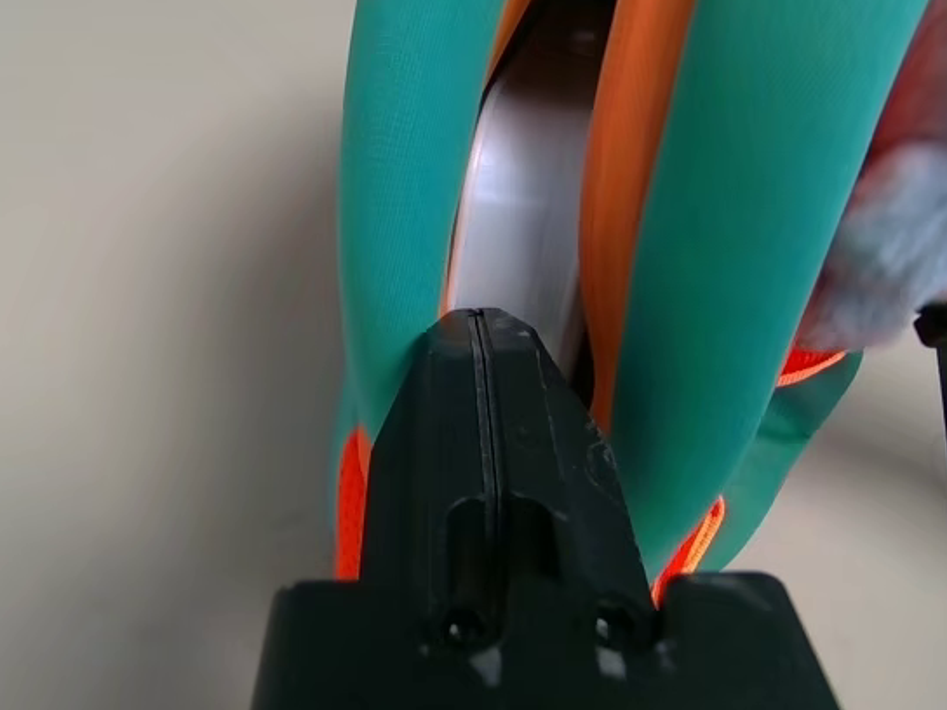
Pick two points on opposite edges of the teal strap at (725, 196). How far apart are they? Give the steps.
Physical size ≈ 2.5 cm
Endpoints: (656, 169), (829, 238)
Size in pixels = √((829 − 656)² + (238 − 169)²) = 186 px
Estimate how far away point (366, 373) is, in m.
0.110
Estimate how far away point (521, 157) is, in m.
0.127
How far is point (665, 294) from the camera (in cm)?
9.9
